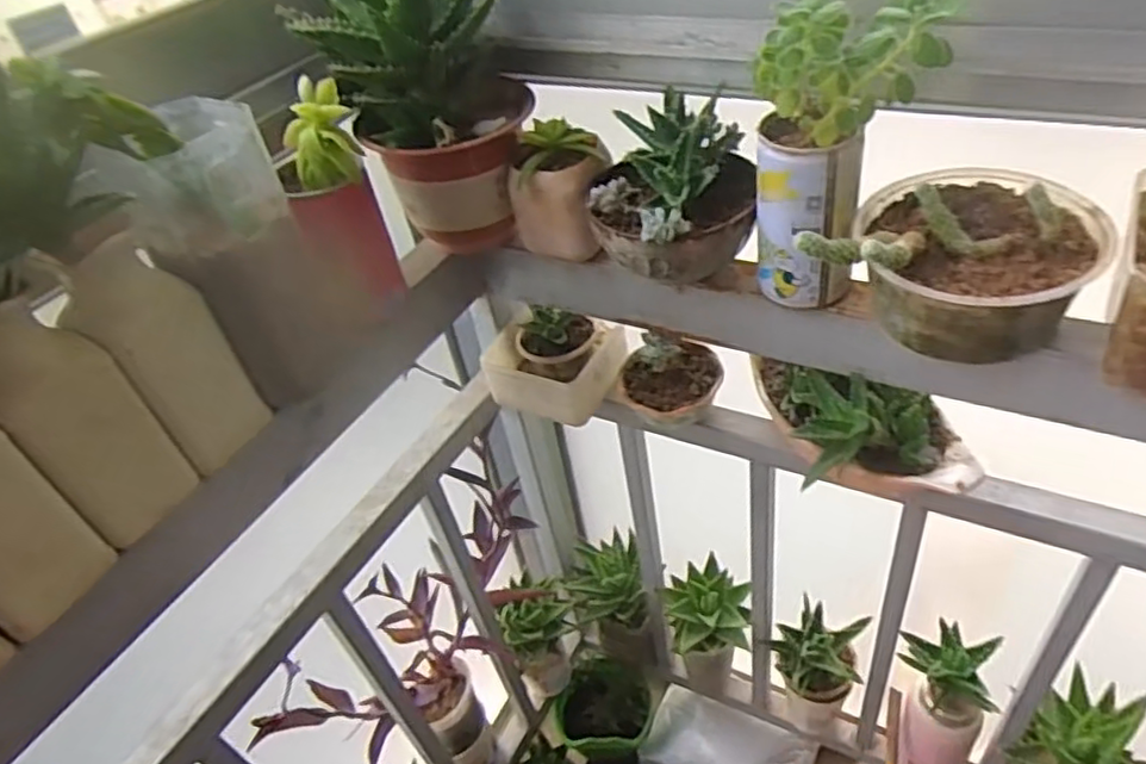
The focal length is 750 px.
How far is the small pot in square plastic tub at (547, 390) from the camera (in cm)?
70.8
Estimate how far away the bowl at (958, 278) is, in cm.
46.7
